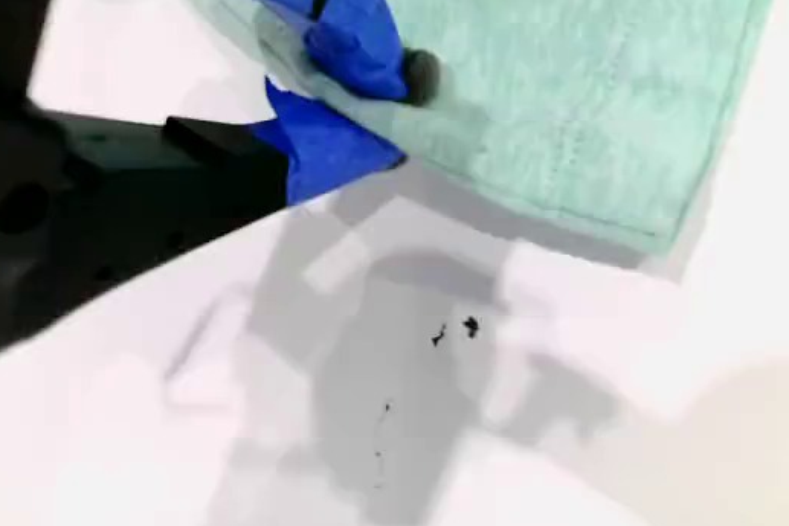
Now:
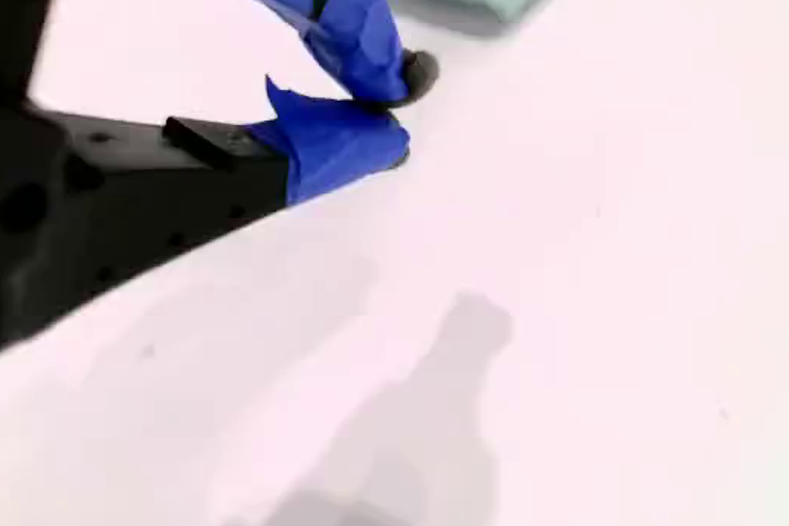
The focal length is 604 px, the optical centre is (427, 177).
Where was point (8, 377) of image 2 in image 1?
out of view
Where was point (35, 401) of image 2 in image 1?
out of view
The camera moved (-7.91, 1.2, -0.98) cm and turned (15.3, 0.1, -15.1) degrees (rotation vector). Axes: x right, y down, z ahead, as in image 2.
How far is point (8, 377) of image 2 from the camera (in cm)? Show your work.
In image 1: out of view, so can't triangulate
Estimated depth: about 19.9 cm
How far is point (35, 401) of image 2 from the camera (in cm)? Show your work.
In image 1: out of view, so can't triangulate
Estimated depth: about 19.1 cm
